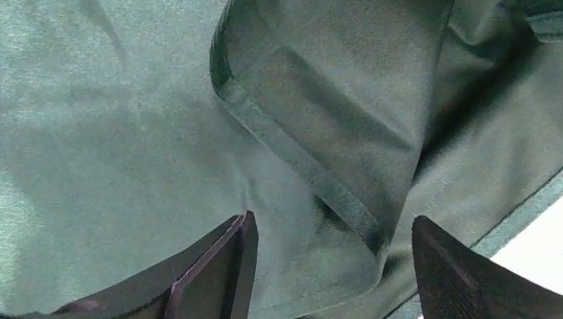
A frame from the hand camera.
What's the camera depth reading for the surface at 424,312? Approximately 11.9 cm.
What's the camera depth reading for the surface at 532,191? Approximately 17.4 cm.
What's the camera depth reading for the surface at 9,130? Approximately 19.4 cm.
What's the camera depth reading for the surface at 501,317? Approximately 6.3 cm.
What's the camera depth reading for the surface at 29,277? Approximately 18.6 cm.
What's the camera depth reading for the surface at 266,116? Approximately 16.0 cm.
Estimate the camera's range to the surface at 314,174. Approximately 15.2 cm.
